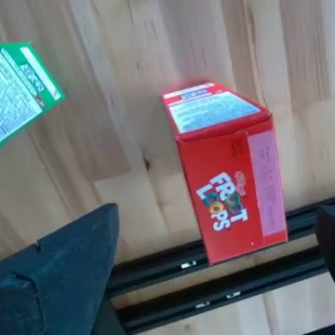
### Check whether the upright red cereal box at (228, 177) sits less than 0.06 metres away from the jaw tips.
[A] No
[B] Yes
[B] Yes

